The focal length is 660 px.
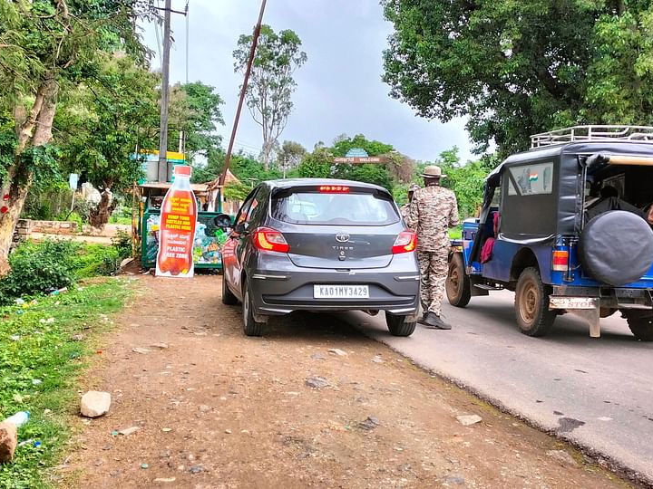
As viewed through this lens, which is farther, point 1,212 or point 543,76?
point 543,76

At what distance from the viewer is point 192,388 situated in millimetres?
4635

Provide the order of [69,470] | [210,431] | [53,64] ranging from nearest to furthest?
1. [69,470]
2. [210,431]
3. [53,64]

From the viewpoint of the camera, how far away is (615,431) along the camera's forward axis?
4357 millimetres

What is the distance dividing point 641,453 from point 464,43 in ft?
46.0

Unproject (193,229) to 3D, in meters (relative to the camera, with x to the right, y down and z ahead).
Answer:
(-2.53, -0.28, 12.36)

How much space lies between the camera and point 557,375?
5.88m

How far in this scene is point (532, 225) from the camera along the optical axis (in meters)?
7.83

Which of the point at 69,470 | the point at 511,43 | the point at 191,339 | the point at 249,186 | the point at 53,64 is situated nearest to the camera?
the point at 69,470

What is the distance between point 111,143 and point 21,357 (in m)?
10.3

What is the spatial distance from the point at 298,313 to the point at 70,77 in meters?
7.24

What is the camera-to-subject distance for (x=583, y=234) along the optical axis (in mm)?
7029

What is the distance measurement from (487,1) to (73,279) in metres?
11.2

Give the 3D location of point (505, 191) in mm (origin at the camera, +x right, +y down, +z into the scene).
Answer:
(2286, -680, 8621)

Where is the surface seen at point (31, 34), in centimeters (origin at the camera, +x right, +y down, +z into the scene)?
(-493, -351, 1071)

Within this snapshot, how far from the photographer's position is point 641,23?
1300 cm

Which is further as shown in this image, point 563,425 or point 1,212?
point 1,212

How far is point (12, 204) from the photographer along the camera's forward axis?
41.6ft

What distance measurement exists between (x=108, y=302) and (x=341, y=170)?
4643 cm

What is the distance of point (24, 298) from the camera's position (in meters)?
10.3

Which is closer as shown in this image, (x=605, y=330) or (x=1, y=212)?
(x=605, y=330)

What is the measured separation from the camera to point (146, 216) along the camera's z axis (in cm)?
1324

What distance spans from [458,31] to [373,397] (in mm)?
14647
